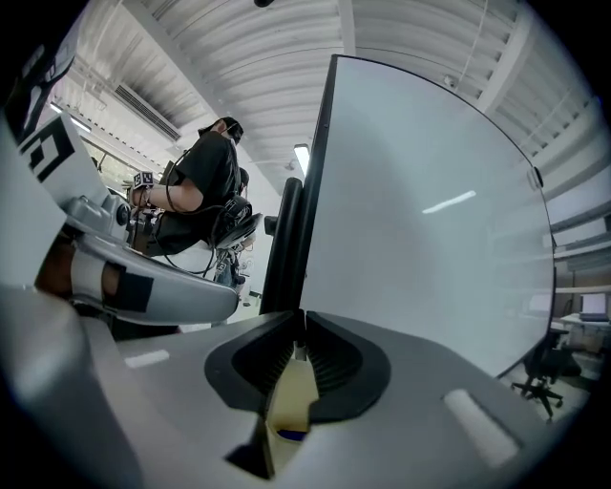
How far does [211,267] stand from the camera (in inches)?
21.10

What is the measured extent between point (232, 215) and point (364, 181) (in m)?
0.507

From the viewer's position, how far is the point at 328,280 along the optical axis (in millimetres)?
145

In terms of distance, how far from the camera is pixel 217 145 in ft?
1.462

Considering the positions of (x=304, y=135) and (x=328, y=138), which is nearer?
(x=328, y=138)

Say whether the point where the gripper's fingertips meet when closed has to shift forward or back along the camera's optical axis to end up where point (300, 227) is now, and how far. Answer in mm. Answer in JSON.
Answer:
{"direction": "forward", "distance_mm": 45}

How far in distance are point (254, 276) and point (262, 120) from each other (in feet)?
9.258

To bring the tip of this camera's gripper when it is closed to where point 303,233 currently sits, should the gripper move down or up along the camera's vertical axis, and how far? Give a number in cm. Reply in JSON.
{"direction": "up", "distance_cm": 6.2}

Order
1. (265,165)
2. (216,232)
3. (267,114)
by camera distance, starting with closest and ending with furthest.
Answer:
(216,232) < (267,114) < (265,165)

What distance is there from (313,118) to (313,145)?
6.856ft

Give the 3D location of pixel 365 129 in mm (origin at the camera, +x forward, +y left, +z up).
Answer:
(179, -95, 175)

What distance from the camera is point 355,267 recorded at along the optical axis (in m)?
0.149

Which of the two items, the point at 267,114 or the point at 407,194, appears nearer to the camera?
the point at 407,194

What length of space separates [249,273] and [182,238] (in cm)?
260.2

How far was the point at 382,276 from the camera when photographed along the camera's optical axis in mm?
145

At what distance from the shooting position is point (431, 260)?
0.475 feet

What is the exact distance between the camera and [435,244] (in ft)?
0.482

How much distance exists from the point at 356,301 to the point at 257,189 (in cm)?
371.9

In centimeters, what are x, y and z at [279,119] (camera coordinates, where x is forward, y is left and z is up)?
(166.0, 34.9, 173.2)

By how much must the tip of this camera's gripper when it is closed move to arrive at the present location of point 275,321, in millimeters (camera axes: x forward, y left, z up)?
(-18, 12, 0)

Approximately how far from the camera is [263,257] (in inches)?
119.61

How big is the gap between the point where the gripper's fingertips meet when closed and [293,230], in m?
0.078

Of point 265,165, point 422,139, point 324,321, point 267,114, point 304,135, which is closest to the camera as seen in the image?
point 324,321

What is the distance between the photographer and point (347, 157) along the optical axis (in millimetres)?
170

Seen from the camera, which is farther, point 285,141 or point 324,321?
point 285,141

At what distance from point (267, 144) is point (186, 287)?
9.094 ft

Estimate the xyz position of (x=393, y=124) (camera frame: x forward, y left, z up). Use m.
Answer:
(0.174, -0.148, 0.194)
